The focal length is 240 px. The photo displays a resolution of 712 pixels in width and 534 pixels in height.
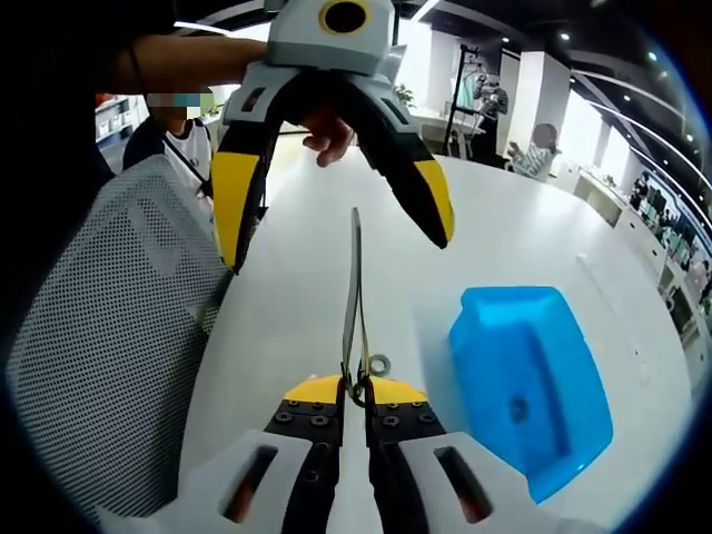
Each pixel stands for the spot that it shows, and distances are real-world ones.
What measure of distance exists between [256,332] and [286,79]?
0.630ft

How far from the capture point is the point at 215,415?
12.9 centimetres

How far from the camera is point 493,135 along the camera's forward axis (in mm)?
1670

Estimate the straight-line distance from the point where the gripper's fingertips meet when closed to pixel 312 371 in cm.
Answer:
5.9

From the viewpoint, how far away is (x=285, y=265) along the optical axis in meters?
0.249

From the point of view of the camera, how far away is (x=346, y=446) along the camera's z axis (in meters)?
0.127

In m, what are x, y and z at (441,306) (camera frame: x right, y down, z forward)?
(0.082, 0.034, 0.220)

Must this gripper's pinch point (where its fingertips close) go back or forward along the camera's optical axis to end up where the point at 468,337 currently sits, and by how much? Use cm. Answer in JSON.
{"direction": "forward", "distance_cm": 3.0}

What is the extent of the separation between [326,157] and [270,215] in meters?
0.190

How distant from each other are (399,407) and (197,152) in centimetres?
81.6

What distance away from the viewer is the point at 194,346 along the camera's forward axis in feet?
0.593

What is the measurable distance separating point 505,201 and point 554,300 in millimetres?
343

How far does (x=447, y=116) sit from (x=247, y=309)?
253.3cm

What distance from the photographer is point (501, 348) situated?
18.2 cm

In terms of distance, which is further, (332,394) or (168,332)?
(168,332)

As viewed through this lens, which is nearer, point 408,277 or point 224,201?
point 224,201

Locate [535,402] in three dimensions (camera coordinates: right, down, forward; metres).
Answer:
(0.158, 0.116, 0.140)

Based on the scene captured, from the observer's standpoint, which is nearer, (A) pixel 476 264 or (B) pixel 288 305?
(B) pixel 288 305

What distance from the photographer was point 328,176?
0.435m

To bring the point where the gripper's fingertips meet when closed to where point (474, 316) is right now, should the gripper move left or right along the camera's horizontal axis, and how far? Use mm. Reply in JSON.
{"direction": "right", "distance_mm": 78}

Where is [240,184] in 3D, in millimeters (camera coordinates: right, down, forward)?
(-51, -38, 88)

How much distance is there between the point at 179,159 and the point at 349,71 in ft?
2.059

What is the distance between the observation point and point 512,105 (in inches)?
103.98

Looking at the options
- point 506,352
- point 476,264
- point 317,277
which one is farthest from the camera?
point 476,264

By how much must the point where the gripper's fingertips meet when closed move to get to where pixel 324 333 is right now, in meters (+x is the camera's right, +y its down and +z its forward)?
(-0.032, -0.010, 0.068)

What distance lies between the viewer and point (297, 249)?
0.268 metres

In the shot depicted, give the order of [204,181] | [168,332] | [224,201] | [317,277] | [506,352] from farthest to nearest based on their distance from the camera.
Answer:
[204,181]
[317,277]
[506,352]
[168,332]
[224,201]
